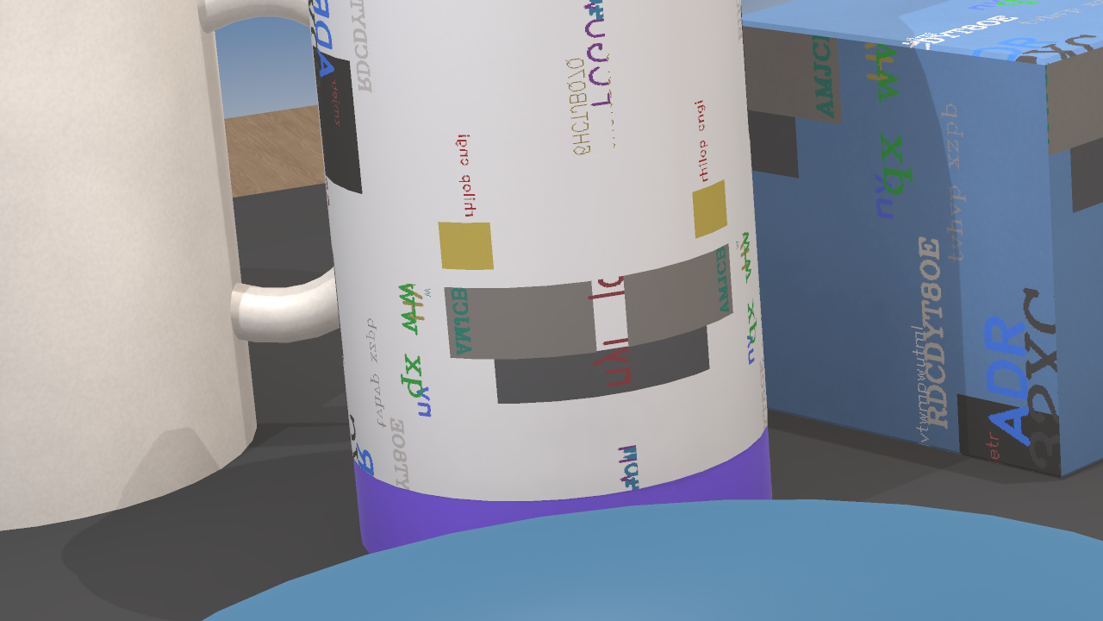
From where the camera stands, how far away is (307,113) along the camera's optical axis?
513.3cm

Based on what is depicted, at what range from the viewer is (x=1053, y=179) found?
575mm

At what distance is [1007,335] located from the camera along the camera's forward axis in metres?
0.589

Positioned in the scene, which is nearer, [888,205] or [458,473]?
[458,473]

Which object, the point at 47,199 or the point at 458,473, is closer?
the point at 458,473

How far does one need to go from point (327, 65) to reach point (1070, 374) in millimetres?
135

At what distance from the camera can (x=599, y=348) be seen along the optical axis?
548 millimetres

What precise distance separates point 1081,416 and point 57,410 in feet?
0.569

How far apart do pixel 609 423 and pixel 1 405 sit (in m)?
0.114

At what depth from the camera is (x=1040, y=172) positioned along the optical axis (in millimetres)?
575

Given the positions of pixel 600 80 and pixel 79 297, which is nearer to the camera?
pixel 600 80

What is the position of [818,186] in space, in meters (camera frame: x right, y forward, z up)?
(0.046, 0.613, 0.021)

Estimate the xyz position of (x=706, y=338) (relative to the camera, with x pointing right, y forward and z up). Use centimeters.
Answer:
(2.4, 55.7, -0.4)

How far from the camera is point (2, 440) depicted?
602mm

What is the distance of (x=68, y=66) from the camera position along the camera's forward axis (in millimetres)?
590

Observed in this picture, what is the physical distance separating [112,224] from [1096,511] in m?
0.172

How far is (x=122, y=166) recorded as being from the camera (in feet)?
1.970

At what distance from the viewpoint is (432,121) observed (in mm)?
540

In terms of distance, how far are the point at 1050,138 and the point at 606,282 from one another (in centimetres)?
8.1

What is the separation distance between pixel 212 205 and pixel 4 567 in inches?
3.02

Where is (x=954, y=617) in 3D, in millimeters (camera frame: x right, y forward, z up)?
(58, 506, -44)
